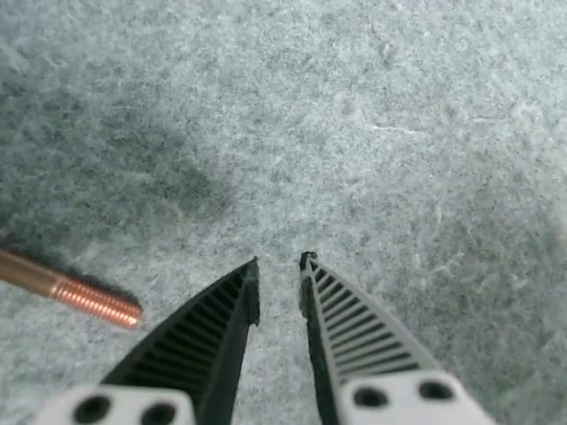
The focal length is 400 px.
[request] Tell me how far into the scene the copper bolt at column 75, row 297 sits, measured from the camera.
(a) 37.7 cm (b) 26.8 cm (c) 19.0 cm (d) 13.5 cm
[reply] (d)
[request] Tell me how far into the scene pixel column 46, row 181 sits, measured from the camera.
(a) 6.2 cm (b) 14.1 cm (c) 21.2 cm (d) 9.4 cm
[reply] (b)
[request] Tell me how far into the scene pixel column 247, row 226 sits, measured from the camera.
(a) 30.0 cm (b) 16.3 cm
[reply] (b)
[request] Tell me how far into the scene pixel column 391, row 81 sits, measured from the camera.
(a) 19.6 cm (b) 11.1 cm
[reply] (a)
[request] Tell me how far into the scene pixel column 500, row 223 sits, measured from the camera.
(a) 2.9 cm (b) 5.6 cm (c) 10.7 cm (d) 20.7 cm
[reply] (d)
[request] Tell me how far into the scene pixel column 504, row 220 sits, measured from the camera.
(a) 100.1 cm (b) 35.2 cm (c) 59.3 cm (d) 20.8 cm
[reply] (d)
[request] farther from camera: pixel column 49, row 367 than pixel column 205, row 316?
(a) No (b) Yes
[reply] (b)
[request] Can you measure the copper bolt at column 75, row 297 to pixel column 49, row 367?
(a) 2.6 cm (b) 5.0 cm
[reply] (a)
